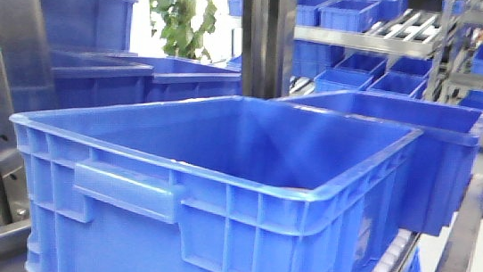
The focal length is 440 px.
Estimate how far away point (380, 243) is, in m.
0.596
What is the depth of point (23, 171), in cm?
54.6
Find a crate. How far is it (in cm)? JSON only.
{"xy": [200, 194], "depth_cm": 35.1}
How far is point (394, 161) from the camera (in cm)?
54.4
